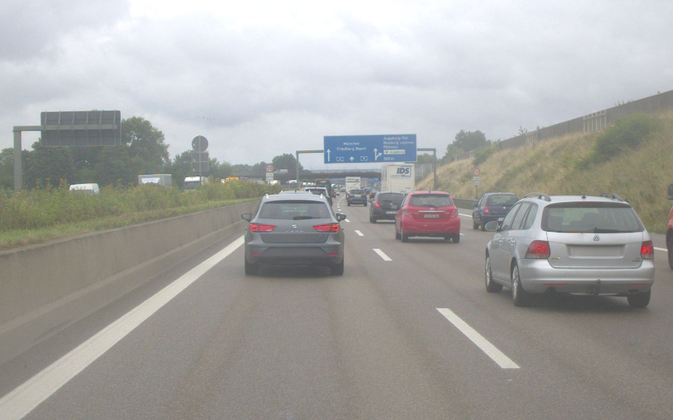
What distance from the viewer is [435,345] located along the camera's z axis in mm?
13668

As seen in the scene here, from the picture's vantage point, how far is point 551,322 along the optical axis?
650 inches

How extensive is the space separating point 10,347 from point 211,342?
8.52 ft

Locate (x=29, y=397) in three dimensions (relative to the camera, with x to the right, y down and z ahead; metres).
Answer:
(-2.21, 1.34, 10.19)

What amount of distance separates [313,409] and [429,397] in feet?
3.46

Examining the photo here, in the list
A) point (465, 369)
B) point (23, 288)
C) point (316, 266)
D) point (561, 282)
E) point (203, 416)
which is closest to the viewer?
point (203, 416)

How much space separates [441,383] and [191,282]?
1181 cm

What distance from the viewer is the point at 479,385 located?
36.1ft

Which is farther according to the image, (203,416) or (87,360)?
(87,360)

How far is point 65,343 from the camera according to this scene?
13.5 metres

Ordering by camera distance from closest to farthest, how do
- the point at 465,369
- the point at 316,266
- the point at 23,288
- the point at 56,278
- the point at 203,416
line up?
the point at 203,416, the point at 465,369, the point at 23,288, the point at 56,278, the point at 316,266

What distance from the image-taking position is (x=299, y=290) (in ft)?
68.3

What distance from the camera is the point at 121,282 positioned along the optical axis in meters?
18.6

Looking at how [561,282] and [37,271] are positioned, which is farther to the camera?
[561,282]

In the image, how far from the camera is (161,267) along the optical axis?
2317 cm

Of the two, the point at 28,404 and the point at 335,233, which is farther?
the point at 335,233

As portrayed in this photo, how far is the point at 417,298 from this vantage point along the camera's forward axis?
19696 millimetres

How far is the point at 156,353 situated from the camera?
42.4 ft

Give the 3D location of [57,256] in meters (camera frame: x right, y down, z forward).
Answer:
(-2.89, 0.48, 14.64)

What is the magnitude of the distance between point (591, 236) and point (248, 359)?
539 cm

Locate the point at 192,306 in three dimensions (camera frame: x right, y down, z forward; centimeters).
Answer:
(-184, 123, 1813)

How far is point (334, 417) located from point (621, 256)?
7.72 m

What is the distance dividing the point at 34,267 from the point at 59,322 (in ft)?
2.82
